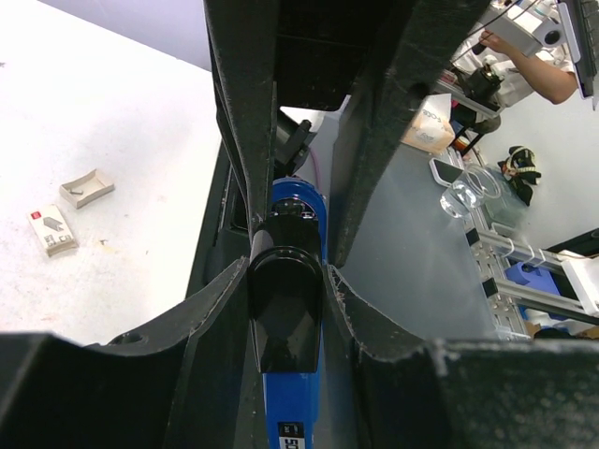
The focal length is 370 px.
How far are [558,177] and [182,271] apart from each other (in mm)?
2524

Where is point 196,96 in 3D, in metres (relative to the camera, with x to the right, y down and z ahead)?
(-0.178, -0.231, 0.642)

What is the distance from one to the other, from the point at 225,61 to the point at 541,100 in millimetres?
2945

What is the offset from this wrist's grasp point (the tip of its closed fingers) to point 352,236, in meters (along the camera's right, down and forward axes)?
(0.028, -0.014, 0.004)

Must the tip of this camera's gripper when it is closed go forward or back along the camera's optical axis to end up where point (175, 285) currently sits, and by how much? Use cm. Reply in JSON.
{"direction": "forward", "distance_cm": 28.7}

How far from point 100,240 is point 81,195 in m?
0.07

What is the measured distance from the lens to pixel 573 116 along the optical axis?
2.22 metres

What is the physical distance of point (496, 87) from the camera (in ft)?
4.20

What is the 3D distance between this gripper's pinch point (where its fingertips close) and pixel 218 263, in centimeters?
34.8

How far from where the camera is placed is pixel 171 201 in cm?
50.0

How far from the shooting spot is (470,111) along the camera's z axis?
142.7 centimetres

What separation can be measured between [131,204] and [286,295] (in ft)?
1.39

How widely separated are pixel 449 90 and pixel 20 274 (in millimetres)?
1274

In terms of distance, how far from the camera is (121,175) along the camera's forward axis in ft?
1.60

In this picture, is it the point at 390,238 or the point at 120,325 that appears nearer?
the point at 120,325

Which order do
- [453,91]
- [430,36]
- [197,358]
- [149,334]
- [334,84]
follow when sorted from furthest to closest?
1. [453,91]
2. [334,84]
3. [430,36]
4. [149,334]
5. [197,358]

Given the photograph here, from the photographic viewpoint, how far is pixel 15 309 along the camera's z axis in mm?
353

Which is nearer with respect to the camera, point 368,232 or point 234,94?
point 234,94

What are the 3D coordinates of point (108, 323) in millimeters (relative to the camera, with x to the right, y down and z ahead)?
(-198, 99, 382)

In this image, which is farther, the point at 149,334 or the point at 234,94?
the point at 234,94

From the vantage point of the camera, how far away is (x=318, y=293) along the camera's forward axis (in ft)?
0.42

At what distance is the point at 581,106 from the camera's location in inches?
86.01

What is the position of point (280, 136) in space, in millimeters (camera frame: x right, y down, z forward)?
(-22, -117, 464)

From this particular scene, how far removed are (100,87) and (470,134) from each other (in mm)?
1733

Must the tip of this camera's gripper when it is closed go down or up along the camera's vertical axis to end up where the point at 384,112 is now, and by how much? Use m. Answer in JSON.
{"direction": "up", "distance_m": 0.057}

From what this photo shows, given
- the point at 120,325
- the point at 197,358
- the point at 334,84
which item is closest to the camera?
the point at 197,358

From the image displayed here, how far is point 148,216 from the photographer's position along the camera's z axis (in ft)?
1.55
